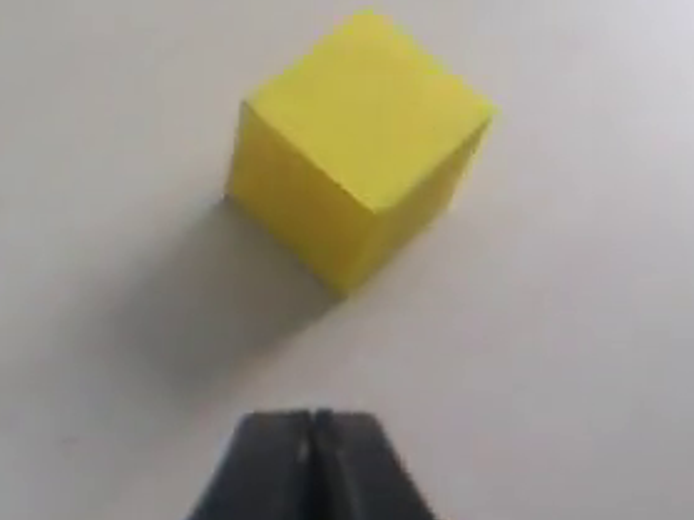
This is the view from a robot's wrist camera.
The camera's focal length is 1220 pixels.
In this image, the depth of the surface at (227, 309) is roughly 41 cm.
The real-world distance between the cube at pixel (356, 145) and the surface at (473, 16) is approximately 14 cm.
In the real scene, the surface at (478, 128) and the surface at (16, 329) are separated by 16 cm, point to point.
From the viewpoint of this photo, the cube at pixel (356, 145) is 37 cm away.
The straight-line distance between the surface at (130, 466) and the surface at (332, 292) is 9 cm.
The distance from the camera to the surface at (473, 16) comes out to 49 cm.
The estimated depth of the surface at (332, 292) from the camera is 42 cm.
